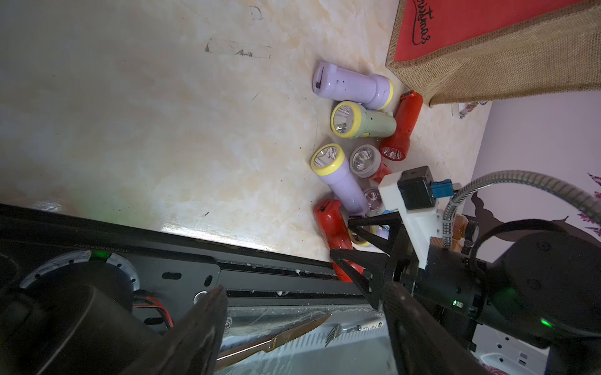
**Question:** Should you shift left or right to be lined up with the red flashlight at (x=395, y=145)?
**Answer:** Right, judging by the image.

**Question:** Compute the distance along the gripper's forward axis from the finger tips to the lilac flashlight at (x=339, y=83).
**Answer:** That'd be 21.4 cm.

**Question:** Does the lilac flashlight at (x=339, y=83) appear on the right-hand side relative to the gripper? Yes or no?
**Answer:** Yes

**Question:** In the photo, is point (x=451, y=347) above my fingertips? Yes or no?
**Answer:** No.

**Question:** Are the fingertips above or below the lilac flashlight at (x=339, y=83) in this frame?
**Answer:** The fingertips appear below the lilac flashlight at (x=339, y=83) in the frame.

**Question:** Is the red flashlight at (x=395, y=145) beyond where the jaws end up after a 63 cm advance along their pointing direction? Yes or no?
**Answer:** No

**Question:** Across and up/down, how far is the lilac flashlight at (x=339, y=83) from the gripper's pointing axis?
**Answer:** The gripper should go 4.4 cm right and 7.1 cm up.

